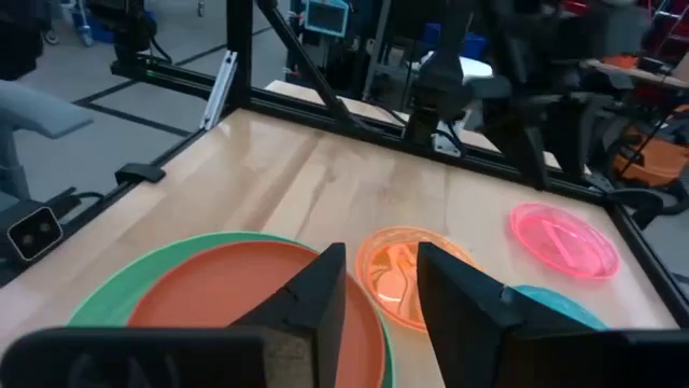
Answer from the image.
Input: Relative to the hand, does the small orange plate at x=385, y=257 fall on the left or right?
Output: Right.
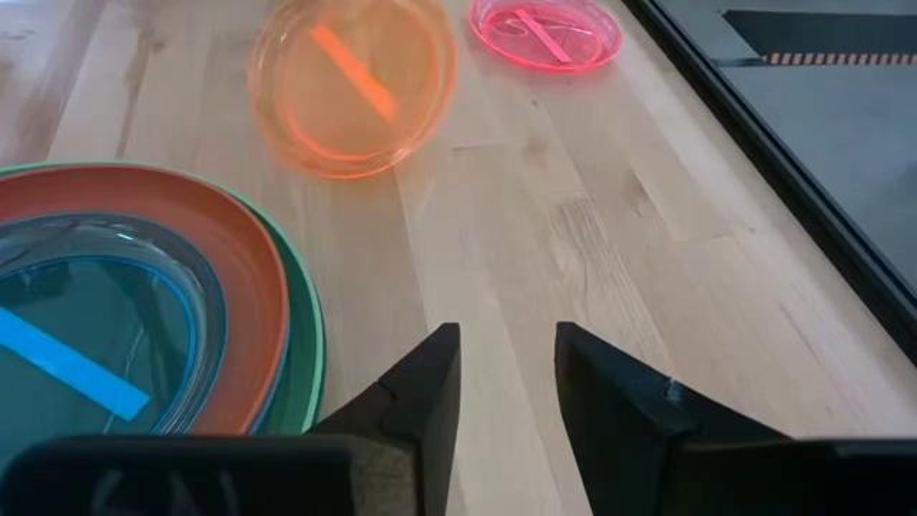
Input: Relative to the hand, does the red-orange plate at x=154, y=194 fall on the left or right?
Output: Left.
